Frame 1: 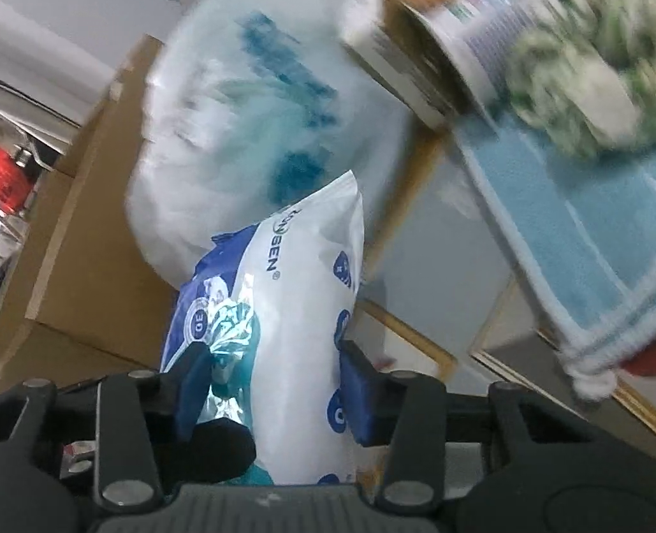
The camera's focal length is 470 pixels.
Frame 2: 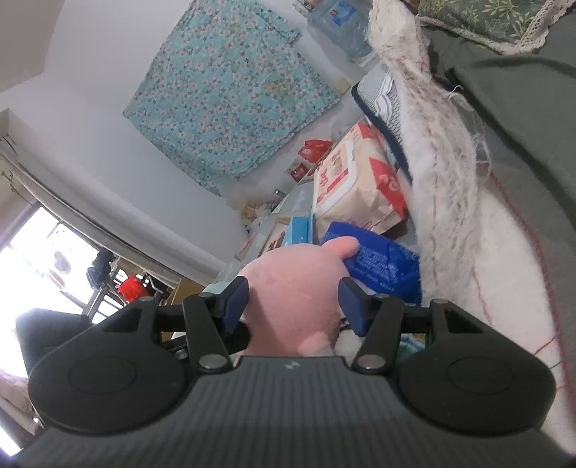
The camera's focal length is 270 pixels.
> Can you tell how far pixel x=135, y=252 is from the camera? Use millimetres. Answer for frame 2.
Close to 1995 millimeters.
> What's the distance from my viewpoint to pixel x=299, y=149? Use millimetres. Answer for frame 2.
It's roughly 1663 millimeters from the lens.
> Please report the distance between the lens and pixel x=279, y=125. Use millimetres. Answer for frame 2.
Pixel x=279, y=125 sits about 1703 millimeters away.
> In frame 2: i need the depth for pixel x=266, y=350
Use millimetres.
Its depth is about 122 millimeters.
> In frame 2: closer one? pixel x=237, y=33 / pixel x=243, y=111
Pixel x=237, y=33 is the nearer one.
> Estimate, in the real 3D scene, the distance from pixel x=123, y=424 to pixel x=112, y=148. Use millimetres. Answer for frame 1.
It comes to 334 millimeters.
